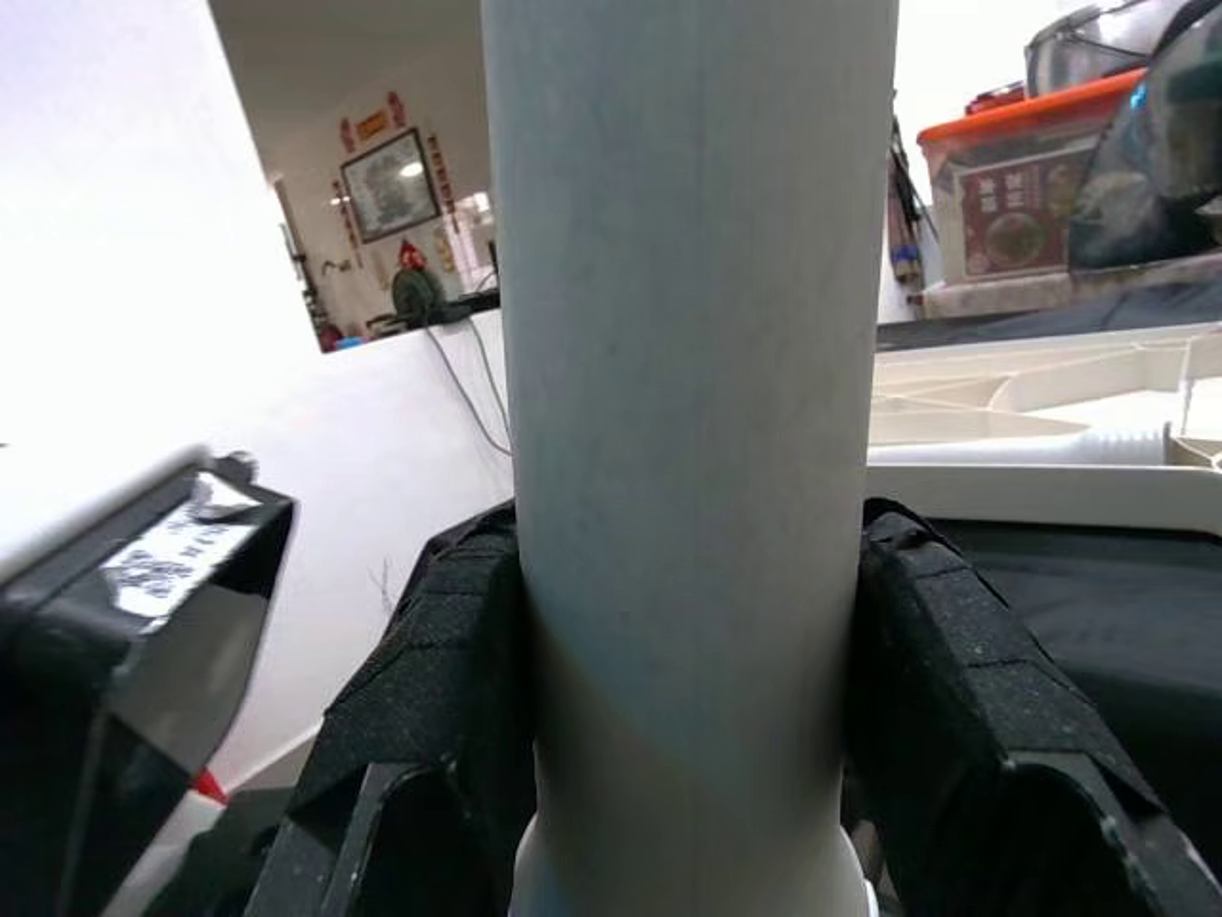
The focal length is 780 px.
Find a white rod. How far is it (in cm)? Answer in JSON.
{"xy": [690, 148], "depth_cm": 5.9}
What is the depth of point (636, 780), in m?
0.076
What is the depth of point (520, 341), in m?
0.070
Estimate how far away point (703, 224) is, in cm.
6.0
